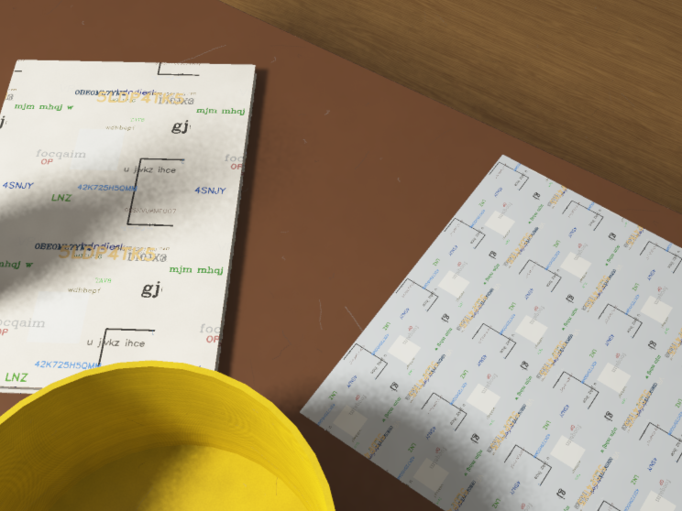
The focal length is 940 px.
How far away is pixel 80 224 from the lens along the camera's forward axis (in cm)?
55.9

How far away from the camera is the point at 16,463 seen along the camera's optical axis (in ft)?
1.41

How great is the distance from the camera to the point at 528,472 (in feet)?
1.58

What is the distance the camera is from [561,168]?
58.2 centimetres

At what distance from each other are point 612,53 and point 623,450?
3.534 ft

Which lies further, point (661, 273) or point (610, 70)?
point (610, 70)

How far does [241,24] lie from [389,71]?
0.81 meters

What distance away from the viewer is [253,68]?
24.42 inches

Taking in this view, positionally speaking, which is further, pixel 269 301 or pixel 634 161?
pixel 634 161

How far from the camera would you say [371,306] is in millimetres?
535

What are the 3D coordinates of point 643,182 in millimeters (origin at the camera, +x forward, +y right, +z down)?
(1317, 423, -102)

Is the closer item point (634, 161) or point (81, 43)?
point (81, 43)

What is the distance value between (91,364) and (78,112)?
0.592ft

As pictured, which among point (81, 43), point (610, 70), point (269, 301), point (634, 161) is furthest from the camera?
point (610, 70)

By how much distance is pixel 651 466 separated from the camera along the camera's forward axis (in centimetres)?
48.1

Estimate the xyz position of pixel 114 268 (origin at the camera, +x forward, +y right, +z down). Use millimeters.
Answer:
(543, -130, 8)

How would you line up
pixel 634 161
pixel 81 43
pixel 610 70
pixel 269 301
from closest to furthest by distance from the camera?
pixel 269 301
pixel 81 43
pixel 634 161
pixel 610 70

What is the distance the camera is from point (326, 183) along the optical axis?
581 mm

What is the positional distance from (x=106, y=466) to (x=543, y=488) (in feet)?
0.73

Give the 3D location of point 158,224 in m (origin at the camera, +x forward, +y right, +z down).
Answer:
(0.558, -0.108, -0.018)

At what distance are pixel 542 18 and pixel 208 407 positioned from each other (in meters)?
1.20

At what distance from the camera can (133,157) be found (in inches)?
23.01

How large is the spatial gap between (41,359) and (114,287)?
0.184 ft
